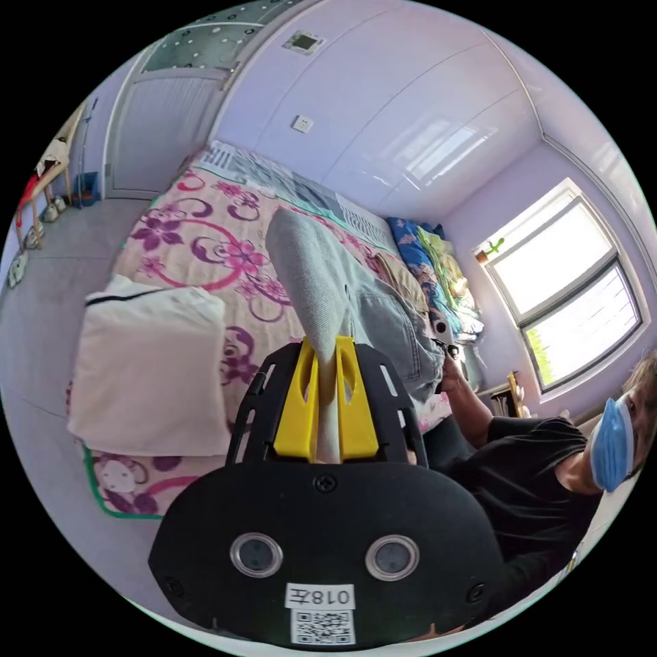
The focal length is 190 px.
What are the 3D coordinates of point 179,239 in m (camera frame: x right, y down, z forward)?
(-0.437, -0.273, 0.415)

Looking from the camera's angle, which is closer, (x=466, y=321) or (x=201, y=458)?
(x=201, y=458)

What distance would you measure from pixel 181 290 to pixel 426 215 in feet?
8.17

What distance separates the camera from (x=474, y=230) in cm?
163.5

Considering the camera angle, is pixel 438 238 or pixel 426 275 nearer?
pixel 426 275

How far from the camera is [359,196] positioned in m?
1.57

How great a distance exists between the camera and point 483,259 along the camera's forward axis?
1640 millimetres

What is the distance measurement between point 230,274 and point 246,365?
10.57 inches

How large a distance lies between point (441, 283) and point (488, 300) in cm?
72.3

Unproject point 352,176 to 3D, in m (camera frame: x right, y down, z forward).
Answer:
(0.201, -1.394, 1.376)

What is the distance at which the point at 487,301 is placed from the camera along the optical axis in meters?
1.59

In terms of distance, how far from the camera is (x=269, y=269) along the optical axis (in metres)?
0.59

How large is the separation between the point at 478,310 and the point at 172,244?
90.67 inches

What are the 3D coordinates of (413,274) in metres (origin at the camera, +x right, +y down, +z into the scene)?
(0.697, -0.499, 1.490)

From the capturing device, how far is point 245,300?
1.615ft

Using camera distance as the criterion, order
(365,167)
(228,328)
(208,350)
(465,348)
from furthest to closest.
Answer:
1. (465,348)
2. (365,167)
3. (228,328)
4. (208,350)

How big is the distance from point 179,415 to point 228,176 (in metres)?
1.04

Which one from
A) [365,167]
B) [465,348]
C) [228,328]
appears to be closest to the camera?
[228,328]

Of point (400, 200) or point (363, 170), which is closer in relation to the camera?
point (363, 170)

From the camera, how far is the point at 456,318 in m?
1.32

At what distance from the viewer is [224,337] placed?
407mm

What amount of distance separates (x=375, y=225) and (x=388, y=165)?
0.60 m

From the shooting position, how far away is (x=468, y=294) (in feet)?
4.98
